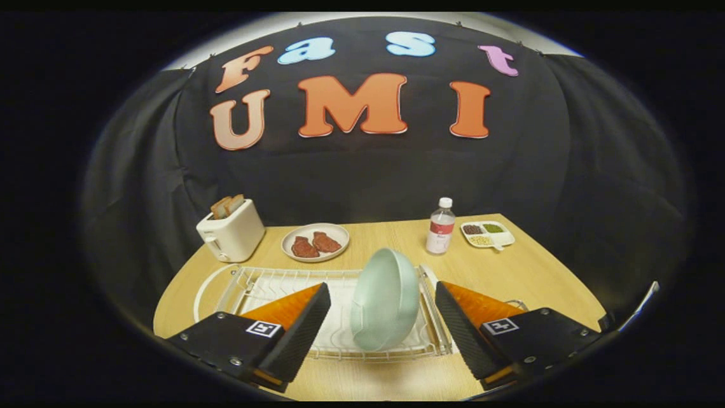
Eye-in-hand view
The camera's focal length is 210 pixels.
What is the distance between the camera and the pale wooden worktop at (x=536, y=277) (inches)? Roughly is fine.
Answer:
Somewhere near 14 in.
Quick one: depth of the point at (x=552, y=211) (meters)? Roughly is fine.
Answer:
That's 0.67 m.
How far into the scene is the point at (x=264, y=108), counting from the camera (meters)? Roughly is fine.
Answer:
It's roughly 0.59 m from the lens.
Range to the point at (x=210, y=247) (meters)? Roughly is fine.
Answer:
It's about 0.44 m away.
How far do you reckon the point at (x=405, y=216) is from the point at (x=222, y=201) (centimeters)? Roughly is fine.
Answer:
About 61 cm, straight-line.
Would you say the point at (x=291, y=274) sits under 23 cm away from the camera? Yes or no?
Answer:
No
